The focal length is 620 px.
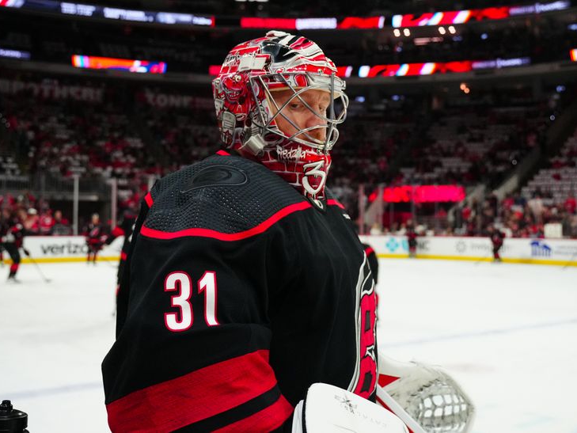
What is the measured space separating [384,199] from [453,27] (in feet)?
43.1

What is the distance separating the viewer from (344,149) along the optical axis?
2909cm

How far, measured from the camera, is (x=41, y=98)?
2684 centimetres

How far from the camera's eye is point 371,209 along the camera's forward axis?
18.7 meters

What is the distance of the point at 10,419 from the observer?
4.79ft

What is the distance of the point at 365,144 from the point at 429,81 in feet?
13.3

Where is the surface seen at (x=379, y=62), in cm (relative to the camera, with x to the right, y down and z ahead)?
(410, -695, 2817)

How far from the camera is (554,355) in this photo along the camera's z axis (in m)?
5.46

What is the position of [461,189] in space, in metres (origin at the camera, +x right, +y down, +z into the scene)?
(5.03, -0.78, 18.24)

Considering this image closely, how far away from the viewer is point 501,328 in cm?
678

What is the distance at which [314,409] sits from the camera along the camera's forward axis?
953 mm

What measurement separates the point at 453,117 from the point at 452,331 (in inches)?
970

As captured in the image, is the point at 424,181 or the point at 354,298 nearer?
the point at 354,298

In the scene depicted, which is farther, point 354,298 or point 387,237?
point 387,237

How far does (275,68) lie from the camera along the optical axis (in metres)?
1.32

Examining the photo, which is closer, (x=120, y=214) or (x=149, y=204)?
(x=149, y=204)

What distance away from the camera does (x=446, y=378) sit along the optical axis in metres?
1.74

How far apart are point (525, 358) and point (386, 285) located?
5777mm

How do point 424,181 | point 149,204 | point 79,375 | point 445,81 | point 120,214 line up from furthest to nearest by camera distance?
1. point 445,81
2. point 424,181
3. point 120,214
4. point 79,375
5. point 149,204

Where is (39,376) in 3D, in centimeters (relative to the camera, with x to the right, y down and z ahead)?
(-181, 116, 452)

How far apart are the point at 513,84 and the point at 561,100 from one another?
2153 millimetres

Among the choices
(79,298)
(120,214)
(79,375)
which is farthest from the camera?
(120,214)

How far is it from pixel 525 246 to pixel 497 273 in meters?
3.31
